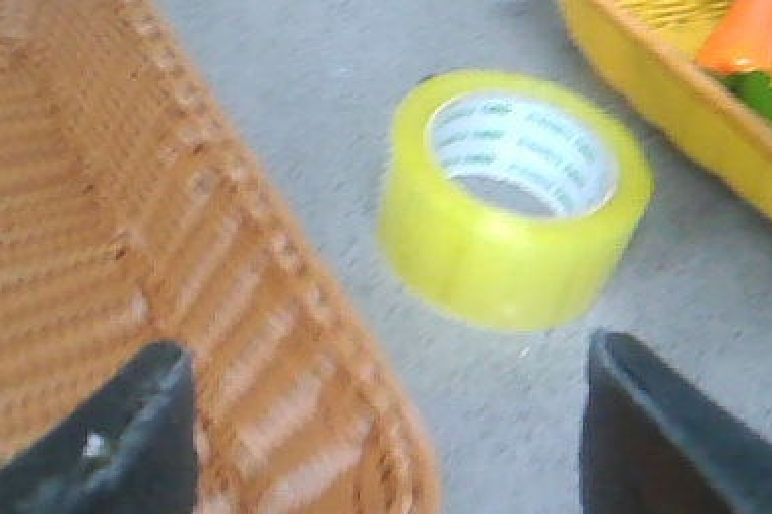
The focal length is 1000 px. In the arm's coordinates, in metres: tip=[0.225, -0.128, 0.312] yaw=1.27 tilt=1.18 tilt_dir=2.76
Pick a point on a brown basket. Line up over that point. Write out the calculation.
Brown basket: at (1, 191)
Going straight down, the gripper lands: below the picture
Error right in the picture ≈ -0.105 m
Error up in the picture ≈ 0.208 m
Picture right, in the arm's axes = (cos(yaw), sin(yaw)) = (cos(1.27), sin(1.27)) = (0.296, 0.955)
Picture up, in the arm's axes = (-sin(yaw), cos(yaw)) = (-0.955, 0.296)
Move = error right × picture right + error up × picture up = -0.105 × (0.296, 0.955) + 0.208 × (-0.955, 0.296) = (-0.230, -0.039) m
New position = tip + move = (0.225, -0.128) + (-0.230, -0.039) = (-0.005, -0.167) m
Distance to move = √((-0.230)² + (-0.039)²) = 0.233 m
Lined up already (within 0.02 m)? 0.233 ≥ 0.02, so no
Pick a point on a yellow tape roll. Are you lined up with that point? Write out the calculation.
Yellow tape roll: at (496, 267)
Going straight down, the gripper lands: below the picture
Error right in the picture ≈ 0.082 m
Error up in the picture ≈ 0.190 m
Picture right, in the arm's axes = (cos(yaw), sin(yaw)) = (cos(1.27), sin(1.27)) = (0.296, 0.955)
Picture up, in the arm's axes = (-sin(yaw), cos(yaw)) = (-0.955, 0.296)
Move = error right × picture right + error up × picture up = 0.082 × (0.296, 0.955) + 0.190 × (-0.955, 0.296) = (-0.157, 0.135) m
New position = tip + move = (0.225, -0.128) + (-0.157, 0.135) = (0.068, 0.007) m
Distance to move = √((-0.157)² + 0.135²) = 0.207 m
Lined up (within 0.02 m)? 0.207 ≥ 0.02, so no
